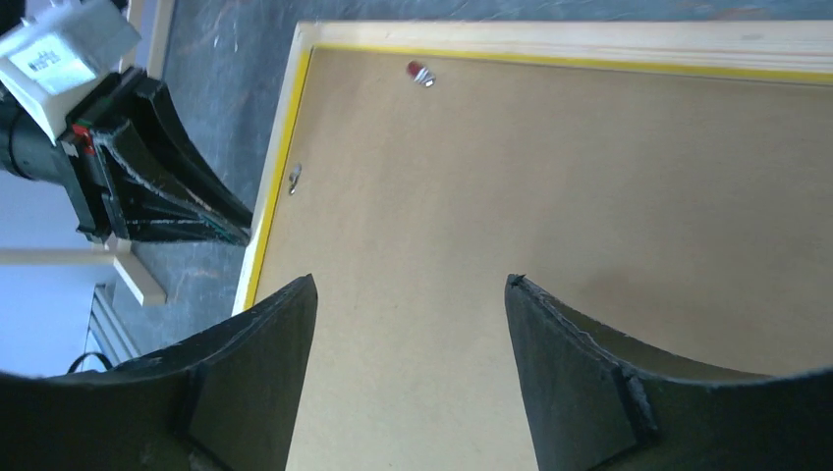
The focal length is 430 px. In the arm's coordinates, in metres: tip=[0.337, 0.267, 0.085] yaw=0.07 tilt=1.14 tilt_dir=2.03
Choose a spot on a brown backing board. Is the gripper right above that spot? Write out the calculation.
Brown backing board: at (626, 185)
Where the gripper would land: (507, 284)
Gap right in the image ~ 0.056 m
Gap up in the image ~ 0.041 m
Image right, in the arm's axes = (cos(yaw), sin(yaw)) = (cos(0.07), sin(0.07)) = (0.998, 0.070)
Image up, in the arm's axes = (-sin(yaw), cos(yaw)) = (-0.070, 0.998)
Move = gap right * image right + gap up * image up = 0.056 * (0.998, 0.070) + 0.041 * (-0.070, 0.998) = (0.053, 0.045) m
New position = tip + move = (0.337, 0.267) + (0.053, 0.045) = (0.390, 0.312) m
Distance to move = sqrt(0.053**2 + 0.045**2) = 0.070 m
Lined up (within 0.02 m)? 0.070 >= 0.02, so no
